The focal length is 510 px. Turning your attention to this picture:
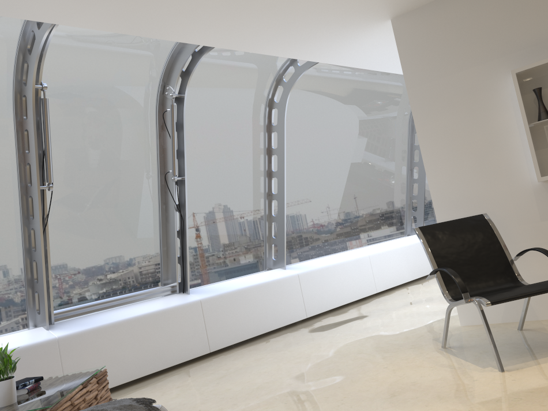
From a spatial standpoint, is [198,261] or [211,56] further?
[198,261]

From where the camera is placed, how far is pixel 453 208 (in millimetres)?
4612

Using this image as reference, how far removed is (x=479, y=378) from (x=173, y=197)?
3552mm

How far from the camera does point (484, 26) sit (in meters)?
4.40

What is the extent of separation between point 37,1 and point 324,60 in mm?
3112

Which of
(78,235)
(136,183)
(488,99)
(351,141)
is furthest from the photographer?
(351,141)

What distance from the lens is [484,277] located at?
390 cm

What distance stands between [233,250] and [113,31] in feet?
10.7

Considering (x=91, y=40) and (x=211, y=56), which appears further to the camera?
(x=211, y=56)

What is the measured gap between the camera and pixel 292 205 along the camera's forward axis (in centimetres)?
717

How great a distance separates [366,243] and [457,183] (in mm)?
3982

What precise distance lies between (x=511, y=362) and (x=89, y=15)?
3.72 m

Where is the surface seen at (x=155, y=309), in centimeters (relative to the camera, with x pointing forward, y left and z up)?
(519, 121, -106)

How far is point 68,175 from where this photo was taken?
4.93 m

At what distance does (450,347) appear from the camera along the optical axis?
13.0ft

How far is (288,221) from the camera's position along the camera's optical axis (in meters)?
7.13

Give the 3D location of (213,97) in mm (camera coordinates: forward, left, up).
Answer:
(5995, 715, 1262)

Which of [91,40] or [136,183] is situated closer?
[91,40]

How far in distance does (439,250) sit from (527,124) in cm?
124

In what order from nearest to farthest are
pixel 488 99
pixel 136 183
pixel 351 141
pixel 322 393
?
pixel 322 393, pixel 488 99, pixel 136 183, pixel 351 141

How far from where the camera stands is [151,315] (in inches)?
201

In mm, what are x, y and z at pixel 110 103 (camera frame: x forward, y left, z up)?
(5147, 1653, 1035)

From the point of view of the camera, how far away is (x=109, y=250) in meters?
5.30
